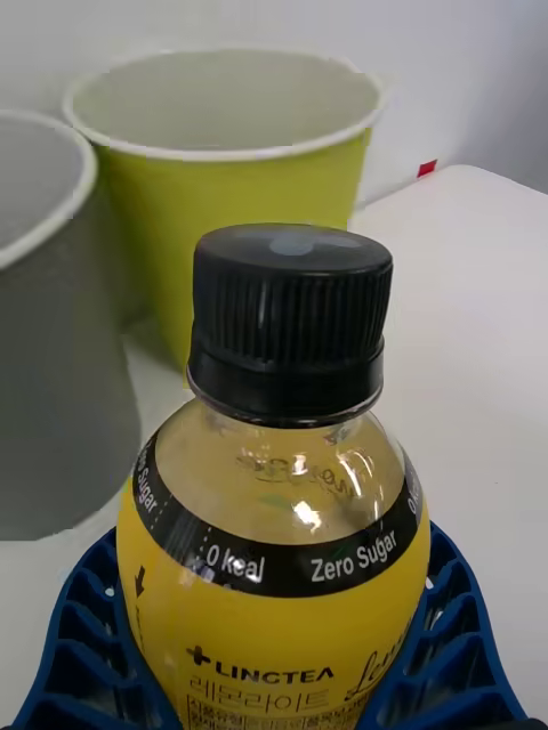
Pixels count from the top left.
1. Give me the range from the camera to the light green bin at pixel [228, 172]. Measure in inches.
9.2 inches
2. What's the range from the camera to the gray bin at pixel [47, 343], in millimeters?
215 millimeters
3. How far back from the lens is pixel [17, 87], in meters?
0.305 meters
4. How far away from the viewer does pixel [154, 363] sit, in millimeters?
438 millimeters
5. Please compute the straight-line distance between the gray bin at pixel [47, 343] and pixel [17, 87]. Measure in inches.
8.4 inches
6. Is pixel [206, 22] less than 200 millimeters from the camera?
No
